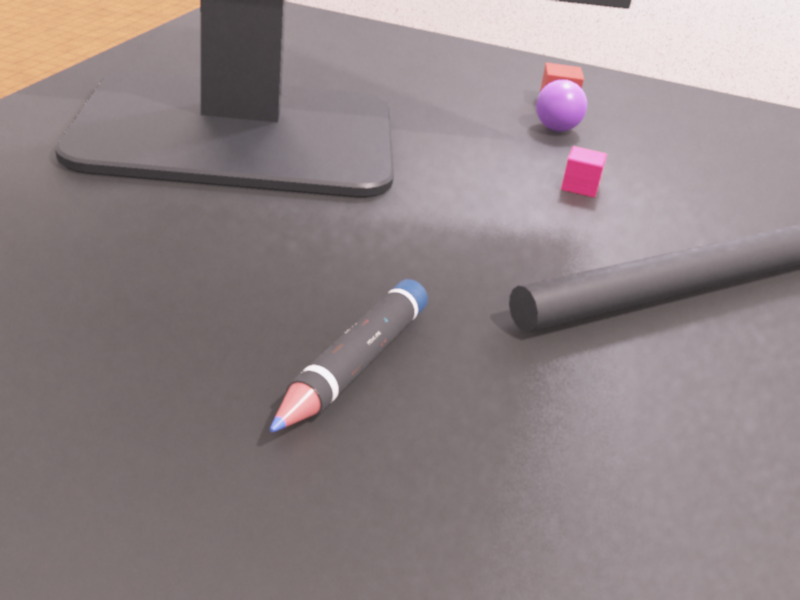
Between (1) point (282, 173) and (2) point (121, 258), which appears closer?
(2) point (121, 258)

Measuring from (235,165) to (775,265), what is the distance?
343 millimetres

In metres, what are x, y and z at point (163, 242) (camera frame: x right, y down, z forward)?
(-0.134, -0.033, 0.515)

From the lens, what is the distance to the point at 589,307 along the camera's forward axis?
18.98 inches

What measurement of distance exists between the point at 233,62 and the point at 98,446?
34.0cm

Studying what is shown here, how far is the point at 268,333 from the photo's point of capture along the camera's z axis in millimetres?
453

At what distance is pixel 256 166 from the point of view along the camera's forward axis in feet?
1.932

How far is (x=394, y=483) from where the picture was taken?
1.231ft

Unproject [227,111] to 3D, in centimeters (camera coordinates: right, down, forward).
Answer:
(-12.3, -13.5, 64.8)

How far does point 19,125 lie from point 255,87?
0.535 feet

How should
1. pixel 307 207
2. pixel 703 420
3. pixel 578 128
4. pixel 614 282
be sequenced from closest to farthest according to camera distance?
1. pixel 703 420
2. pixel 614 282
3. pixel 307 207
4. pixel 578 128

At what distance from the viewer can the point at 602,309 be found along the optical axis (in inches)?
19.28

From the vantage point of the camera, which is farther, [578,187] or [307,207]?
[578,187]

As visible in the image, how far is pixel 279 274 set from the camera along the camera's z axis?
0.501 metres

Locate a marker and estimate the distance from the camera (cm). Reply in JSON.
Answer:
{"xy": [350, 354], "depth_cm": 41.7}

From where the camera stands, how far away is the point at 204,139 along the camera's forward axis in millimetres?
615

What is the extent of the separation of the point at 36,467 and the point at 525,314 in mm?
246

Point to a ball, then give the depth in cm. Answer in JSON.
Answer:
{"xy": [561, 105], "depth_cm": 70.3}

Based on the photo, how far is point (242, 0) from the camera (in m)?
0.606
